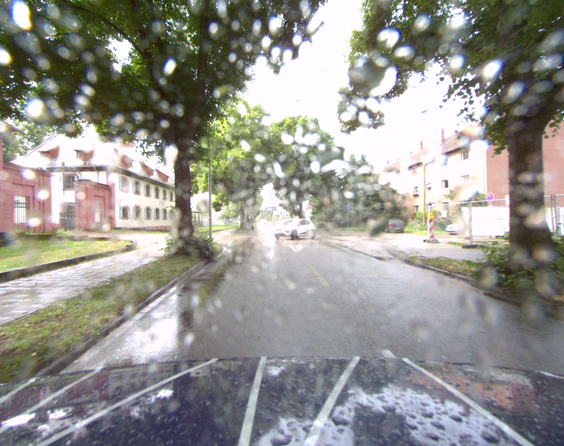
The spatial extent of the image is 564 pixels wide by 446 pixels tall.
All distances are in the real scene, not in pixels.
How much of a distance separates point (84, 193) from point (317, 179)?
27467 millimetres

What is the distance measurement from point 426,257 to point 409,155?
151 ft

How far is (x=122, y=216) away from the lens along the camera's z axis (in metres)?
28.2

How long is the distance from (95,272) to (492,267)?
1058cm

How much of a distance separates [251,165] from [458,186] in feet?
77.7

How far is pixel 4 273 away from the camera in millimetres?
6944

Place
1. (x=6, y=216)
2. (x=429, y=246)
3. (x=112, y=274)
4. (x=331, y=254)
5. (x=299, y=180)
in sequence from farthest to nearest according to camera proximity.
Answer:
(x=299, y=180), (x=6, y=216), (x=429, y=246), (x=331, y=254), (x=112, y=274)

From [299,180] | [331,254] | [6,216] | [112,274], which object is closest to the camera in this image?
[112,274]

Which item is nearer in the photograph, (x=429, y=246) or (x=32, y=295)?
(x=32, y=295)

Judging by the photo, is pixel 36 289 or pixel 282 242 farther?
pixel 282 242

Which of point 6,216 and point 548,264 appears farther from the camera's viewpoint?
point 6,216

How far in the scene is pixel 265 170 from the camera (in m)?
33.6

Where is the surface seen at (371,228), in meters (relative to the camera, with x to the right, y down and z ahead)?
(10.29, 0.62, 32.86)

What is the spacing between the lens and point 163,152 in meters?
9.71

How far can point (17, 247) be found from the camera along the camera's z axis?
13.8m

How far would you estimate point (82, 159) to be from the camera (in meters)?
26.6

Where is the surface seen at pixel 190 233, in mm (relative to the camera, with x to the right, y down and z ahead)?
(-3337, 390, 9849)

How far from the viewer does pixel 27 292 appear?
19.5 ft

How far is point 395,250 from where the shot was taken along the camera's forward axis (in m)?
12.9

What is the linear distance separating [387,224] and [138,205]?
28308 millimetres

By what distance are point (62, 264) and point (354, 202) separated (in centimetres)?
3224

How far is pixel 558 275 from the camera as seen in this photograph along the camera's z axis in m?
5.70

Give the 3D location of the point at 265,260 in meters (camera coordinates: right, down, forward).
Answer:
(-0.64, 1.42, 10.43)
